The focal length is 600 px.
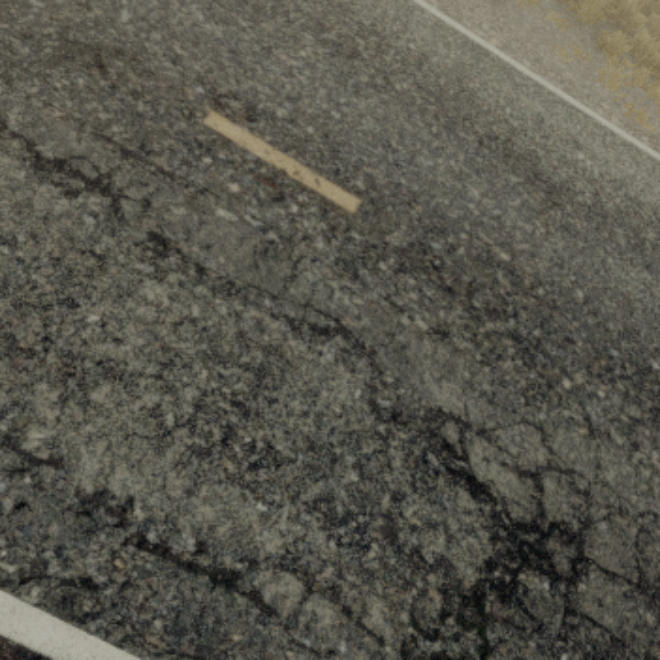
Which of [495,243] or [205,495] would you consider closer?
[205,495]

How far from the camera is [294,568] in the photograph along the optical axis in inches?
157

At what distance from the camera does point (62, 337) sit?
3.86 meters

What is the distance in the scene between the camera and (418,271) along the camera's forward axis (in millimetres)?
5212

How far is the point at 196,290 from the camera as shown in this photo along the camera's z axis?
170 inches

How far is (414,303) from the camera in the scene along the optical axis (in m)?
5.07

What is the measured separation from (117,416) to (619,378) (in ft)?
14.4

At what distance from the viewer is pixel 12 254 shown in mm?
3887

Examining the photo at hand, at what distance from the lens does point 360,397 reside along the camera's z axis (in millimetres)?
4559

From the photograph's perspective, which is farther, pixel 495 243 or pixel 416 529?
pixel 495 243

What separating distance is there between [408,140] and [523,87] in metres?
2.36

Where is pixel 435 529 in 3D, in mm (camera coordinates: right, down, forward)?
(725, 1348, 4455)

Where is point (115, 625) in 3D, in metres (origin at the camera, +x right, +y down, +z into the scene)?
(-1.19, 1.59, 3.53)

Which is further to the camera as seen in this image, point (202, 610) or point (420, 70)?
point (420, 70)

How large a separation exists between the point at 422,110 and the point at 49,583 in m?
5.19

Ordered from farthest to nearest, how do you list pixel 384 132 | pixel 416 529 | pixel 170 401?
1. pixel 384 132
2. pixel 416 529
3. pixel 170 401

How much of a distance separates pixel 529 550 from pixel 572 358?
5.77 feet

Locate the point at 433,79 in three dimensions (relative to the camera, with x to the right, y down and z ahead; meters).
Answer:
(1.15, -2.81, 6.43)

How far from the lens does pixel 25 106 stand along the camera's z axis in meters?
4.26

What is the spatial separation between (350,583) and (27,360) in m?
2.48

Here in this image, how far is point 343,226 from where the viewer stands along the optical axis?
5062 mm

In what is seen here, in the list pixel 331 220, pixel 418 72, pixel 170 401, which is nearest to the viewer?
pixel 170 401

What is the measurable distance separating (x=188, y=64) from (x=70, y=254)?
7.06 feet
